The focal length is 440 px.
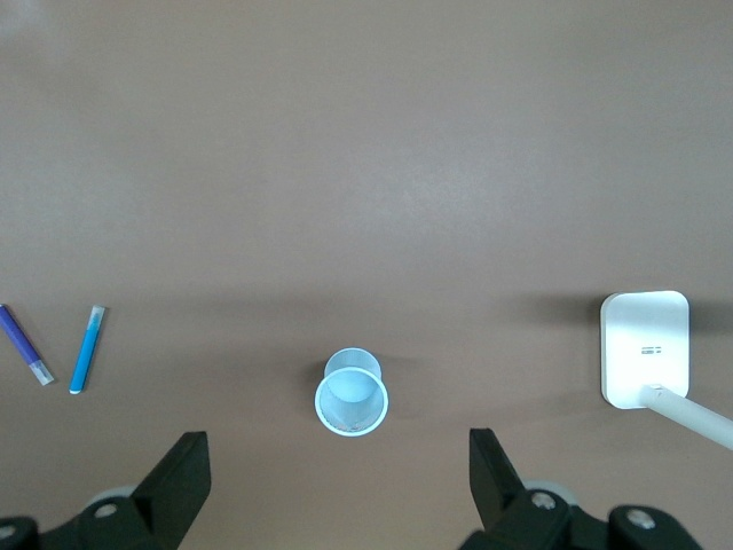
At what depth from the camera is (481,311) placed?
2.086ft

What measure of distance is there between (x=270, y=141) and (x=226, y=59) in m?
0.125

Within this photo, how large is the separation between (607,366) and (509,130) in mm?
361

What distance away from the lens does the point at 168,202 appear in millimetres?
618

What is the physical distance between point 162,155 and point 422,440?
55.2cm

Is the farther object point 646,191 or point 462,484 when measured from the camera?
point 462,484

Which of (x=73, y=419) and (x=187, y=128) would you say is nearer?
(x=187, y=128)

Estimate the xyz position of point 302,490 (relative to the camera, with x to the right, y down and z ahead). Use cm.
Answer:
(-10.0, 32.2, 66.3)

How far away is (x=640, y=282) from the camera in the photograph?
2.074 ft

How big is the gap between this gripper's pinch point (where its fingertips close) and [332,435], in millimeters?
523

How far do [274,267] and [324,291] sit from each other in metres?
0.079

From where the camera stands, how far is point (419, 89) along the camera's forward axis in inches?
23.76

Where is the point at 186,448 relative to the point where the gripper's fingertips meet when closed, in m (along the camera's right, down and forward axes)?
(-0.045, -0.007, -0.029)

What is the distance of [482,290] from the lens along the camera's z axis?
2.076 ft

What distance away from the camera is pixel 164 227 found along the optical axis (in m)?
0.621

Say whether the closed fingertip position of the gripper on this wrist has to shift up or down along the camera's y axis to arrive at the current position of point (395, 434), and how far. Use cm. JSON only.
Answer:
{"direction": "down", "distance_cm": 17.4}

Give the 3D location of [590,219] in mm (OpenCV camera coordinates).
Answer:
(312, -81, 623)

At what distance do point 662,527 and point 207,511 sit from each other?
2.357 feet

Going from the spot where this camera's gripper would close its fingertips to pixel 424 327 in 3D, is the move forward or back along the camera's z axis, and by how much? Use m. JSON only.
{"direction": "forward", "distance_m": 0.474}

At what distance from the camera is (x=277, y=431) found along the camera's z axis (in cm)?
65.3

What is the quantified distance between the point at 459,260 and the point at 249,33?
423 millimetres

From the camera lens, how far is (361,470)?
660 millimetres

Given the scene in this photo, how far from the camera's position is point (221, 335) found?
63.8cm

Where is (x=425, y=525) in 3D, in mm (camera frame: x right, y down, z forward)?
(86, 378, 670)

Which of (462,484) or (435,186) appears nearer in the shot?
(435,186)
